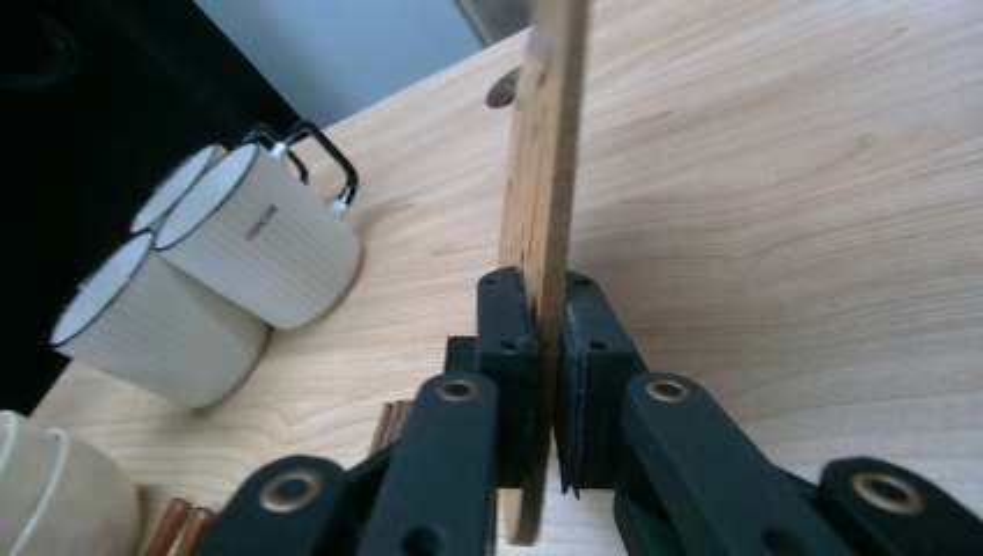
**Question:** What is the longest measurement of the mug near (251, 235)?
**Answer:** About 0.121 meters

